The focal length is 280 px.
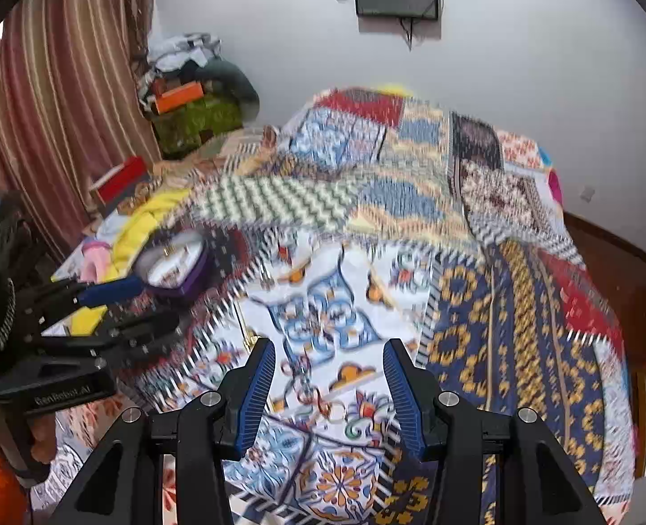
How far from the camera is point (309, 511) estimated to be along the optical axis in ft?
0.433

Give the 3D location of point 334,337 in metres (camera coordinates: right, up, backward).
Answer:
(0.011, -0.069, -0.251)

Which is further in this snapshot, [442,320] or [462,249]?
[462,249]

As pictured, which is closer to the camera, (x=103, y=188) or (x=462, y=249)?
(x=462, y=249)

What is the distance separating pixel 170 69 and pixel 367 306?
5.674 ft

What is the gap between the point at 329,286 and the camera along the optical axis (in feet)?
0.923

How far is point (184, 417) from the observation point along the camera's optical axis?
0.210 feet

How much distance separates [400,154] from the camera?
1.919ft

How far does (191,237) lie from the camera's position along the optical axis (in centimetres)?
32.2

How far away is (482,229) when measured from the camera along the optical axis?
372mm

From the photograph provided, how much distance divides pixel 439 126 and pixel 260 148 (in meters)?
0.680

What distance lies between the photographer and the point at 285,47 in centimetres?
123.1

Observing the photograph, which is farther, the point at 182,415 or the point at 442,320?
the point at 442,320

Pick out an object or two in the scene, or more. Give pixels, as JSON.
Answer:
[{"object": "loose chain", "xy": [305, 377]}]

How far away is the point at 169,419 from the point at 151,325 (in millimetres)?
90

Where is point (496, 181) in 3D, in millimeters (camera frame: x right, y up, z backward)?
(401, 193, -533)

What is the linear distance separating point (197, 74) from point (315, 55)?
2.221 feet

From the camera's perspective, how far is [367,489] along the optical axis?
14.1 centimetres
